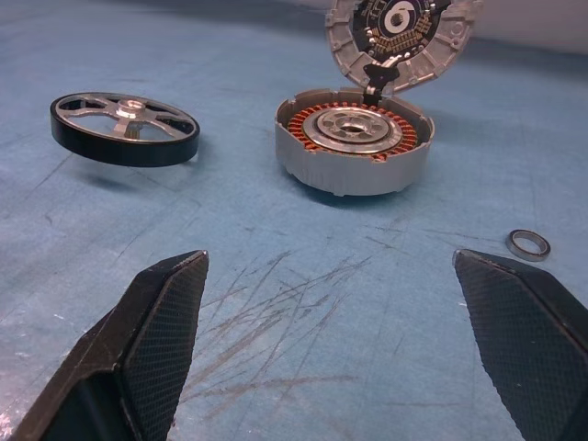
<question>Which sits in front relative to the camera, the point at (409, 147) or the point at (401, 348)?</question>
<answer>the point at (401, 348)</answer>
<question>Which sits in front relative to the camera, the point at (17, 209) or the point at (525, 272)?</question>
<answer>the point at (525, 272)</answer>
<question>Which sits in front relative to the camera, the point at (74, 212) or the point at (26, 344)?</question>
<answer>the point at (26, 344)</answer>
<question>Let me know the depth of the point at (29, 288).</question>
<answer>16.5 centimeters</answer>
